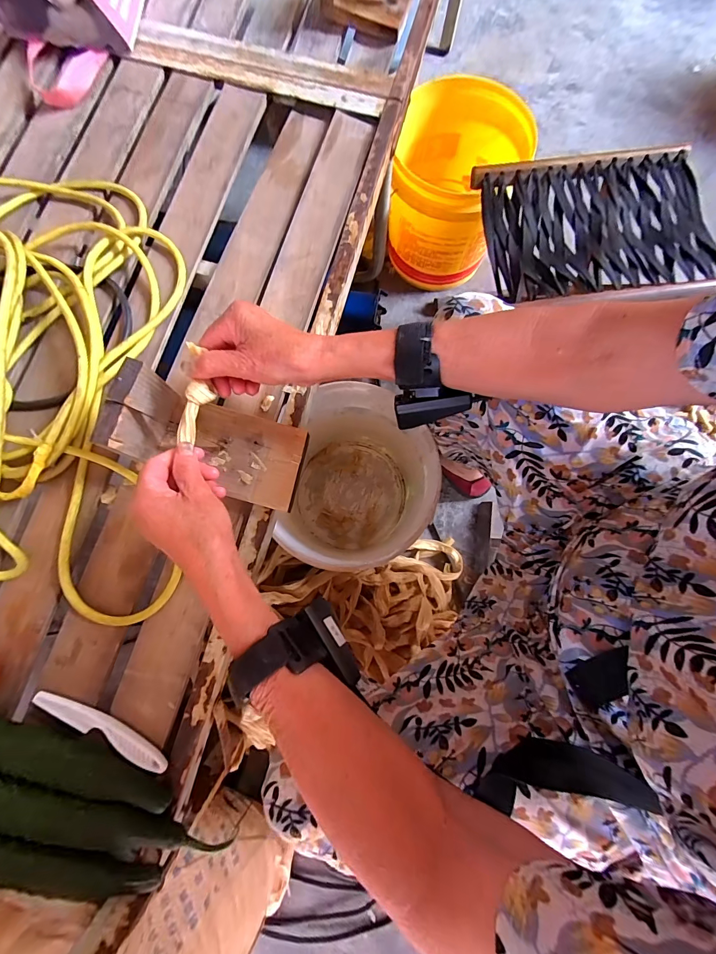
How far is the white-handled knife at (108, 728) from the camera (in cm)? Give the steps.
Opposite edges: (38, 691), (167, 766)
Physical span across the view ≈ 13.7 cm
Apparent span = √((167 - 38)² + (766 - 691)²) = 149 px
Focal length ≈ 350 px
Depth = focal length · physical span / apparent span = 350 · 13.7 / 149 = 32.2 cm
